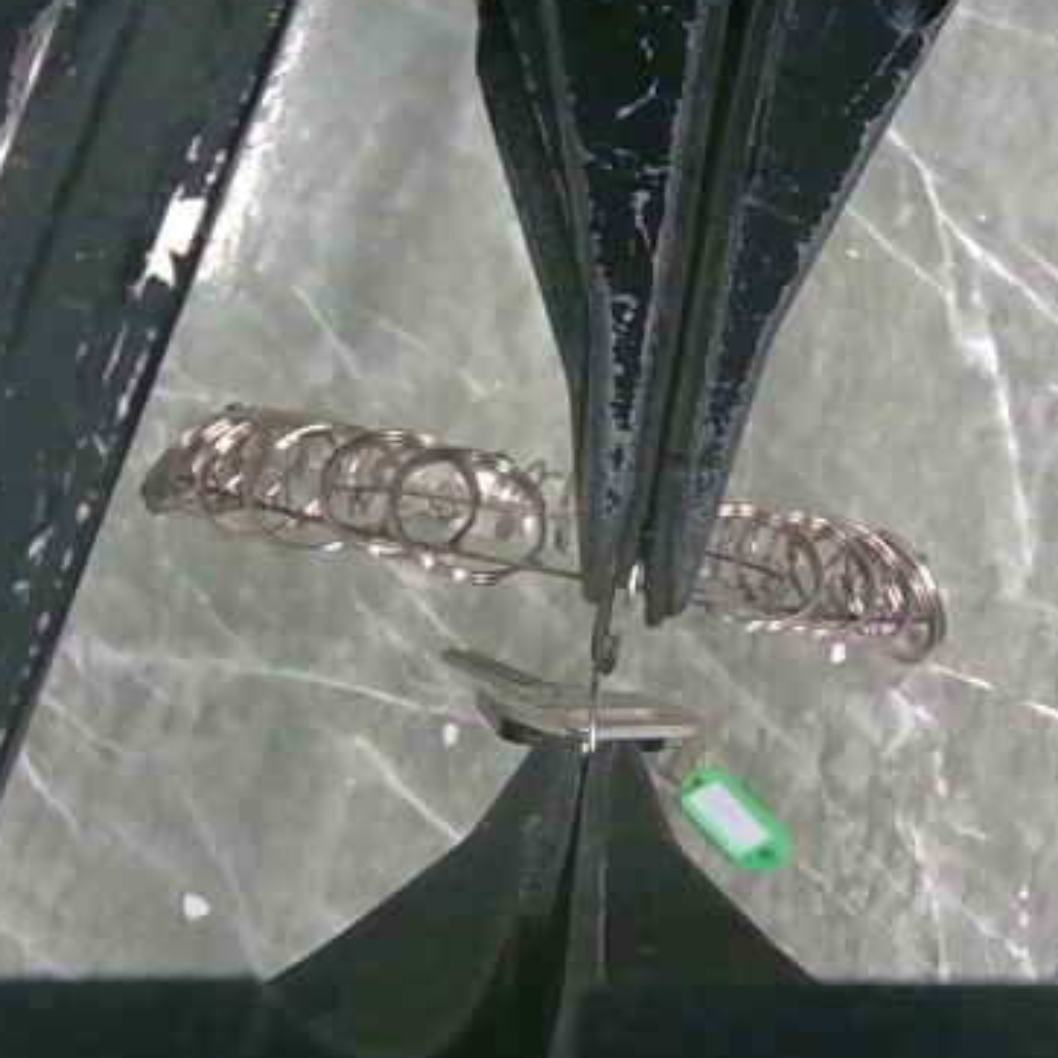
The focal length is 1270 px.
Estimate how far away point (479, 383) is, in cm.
43.4
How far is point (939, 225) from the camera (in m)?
0.45
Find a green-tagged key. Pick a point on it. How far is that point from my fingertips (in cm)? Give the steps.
Where the fingertips would meet: at (585, 765), depth ≈ 14.9 cm
Green-tagged key: at (718, 802), depth ≈ 45.6 cm
Ahead = object depth − fingertip depth = 45.6 − 14.9 = 30.7 cm
Right of the fingertips ≈ 3.6 cm
Down from the fingertips ≈ 5.2 cm
Total distance = √(ahead² + right² + down²) = √(30.7² + 3.6² + 5.2²) = 31.3 cm
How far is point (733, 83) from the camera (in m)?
0.12
